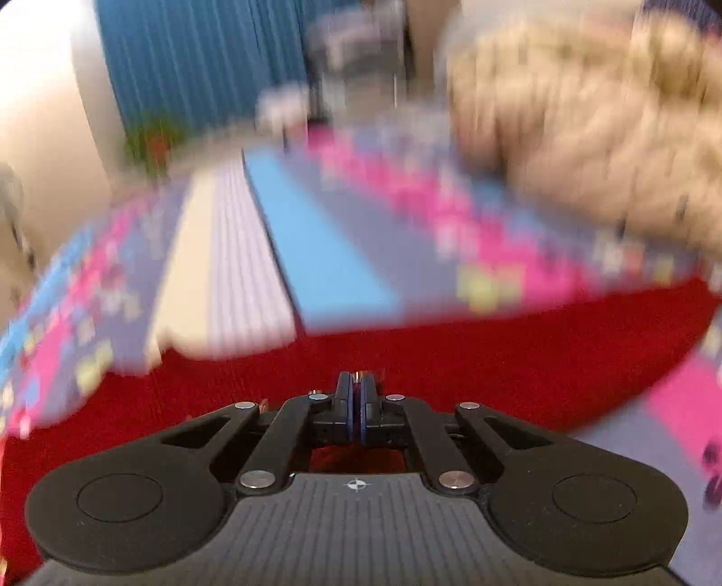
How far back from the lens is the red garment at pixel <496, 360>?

25.1 centimetres

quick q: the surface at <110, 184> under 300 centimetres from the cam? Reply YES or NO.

YES

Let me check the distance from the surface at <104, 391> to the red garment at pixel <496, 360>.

39.1 centimetres

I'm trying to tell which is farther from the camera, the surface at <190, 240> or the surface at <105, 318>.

The surface at <190, 240>

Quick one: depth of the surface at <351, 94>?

169.0 centimetres

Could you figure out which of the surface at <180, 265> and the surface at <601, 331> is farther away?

The surface at <180, 265>

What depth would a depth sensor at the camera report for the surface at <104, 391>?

28.3 centimetres

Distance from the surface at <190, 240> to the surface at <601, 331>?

69.1 centimetres

